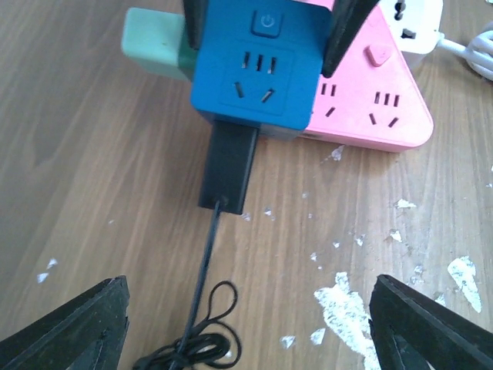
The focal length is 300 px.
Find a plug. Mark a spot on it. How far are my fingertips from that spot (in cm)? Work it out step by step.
Where the fingertips would meet: at (247, 296), depth: about 9.5 cm
Plug: at (260, 55), depth: about 14.3 cm
Ahead = object depth - fingertip depth = 14.3 - 9.5 = 4.8 cm
Right of the fingertips: about 0.7 cm
Down from the fingertips: about -9.7 cm
Distance = sqrt(ahead^2 + right^2 + down^2) = sqrt(4.8^2 + 0.7^2 + (-9.7)^2) = 10.8 cm
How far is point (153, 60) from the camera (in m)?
0.161
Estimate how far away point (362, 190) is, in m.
0.216
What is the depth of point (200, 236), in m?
0.203
